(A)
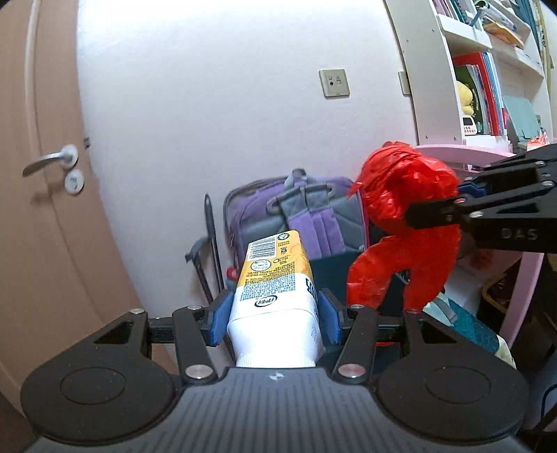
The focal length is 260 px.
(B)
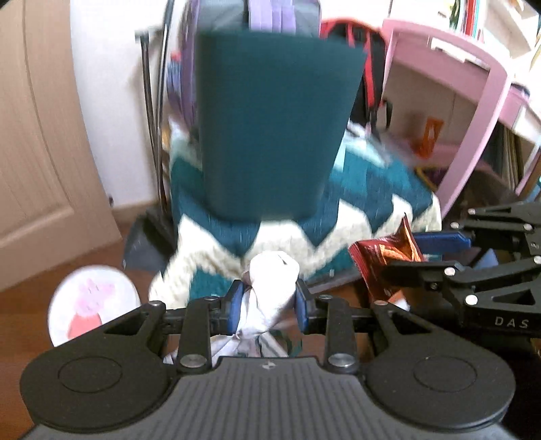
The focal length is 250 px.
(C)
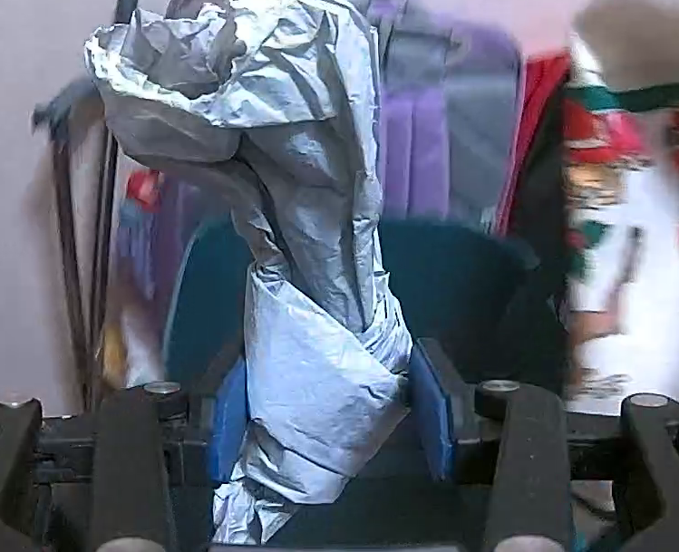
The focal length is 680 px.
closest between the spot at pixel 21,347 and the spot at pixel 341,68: The spot at pixel 341,68.
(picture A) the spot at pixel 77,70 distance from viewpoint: 425 mm.
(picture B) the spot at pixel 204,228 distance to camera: 390 mm.
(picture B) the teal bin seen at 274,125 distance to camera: 281 mm.
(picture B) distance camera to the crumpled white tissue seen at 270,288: 134 mm.
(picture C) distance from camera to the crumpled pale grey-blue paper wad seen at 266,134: 116 mm.
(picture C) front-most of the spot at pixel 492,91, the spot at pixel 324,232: The spot at pixel 324,232.
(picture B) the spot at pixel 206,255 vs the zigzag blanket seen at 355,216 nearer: The spot at pixel 206,255.
